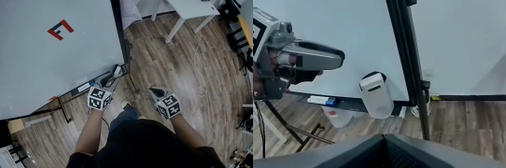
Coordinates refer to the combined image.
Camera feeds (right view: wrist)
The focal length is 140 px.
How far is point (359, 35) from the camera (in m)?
0.327
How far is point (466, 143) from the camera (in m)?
0.973
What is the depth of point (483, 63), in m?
1.059
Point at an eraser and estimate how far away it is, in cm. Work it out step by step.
Location: (372, 81)
Endpoints: (363, 101), (389, 92)
Size in the image = √((389 - 363)² + (101 - 92)²) = 28 px
Physical size ≈ 6.7 cm
Distance = focal length × physical size / size in the image = 140 × 6.7 / 28 = 33.5 cm
